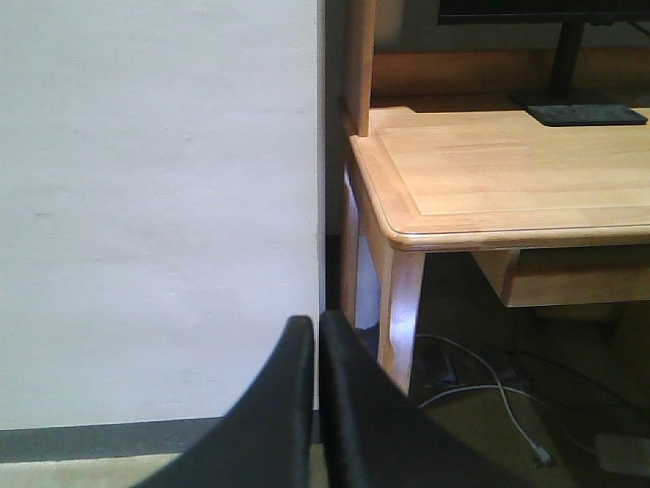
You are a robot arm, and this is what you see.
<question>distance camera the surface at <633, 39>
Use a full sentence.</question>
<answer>Measured from the camera, the surface at <633, 39> is 0.985 m away.</answer>
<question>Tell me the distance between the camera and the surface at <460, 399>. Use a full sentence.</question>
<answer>The range from the camera to the surface at <460, 399> is 1.260 m.</answer>
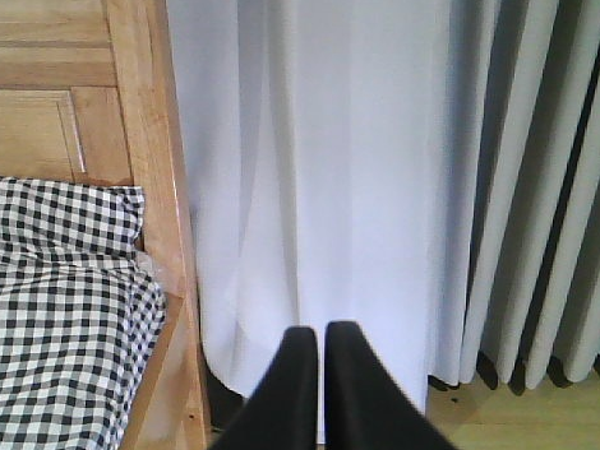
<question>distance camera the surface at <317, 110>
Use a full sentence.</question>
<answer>Measured from the camera, the surface at <317, 110> is 0.926 m away.</answer>
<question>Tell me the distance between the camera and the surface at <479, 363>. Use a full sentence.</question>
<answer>The range from the camera to the surface at <479, 363> is 1.441 m.</answer>
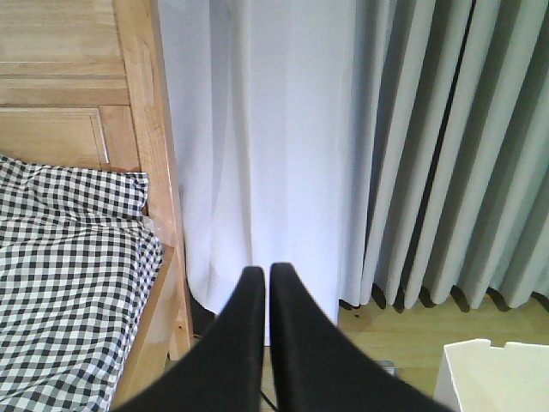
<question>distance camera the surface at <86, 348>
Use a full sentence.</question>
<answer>Measured from the camera, the surface at <86, 348> is 0.607 m away.</answer>
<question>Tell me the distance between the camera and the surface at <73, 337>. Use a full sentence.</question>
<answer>The range from the camera to the surface at <73, 337> is 0.620 m.</answer>
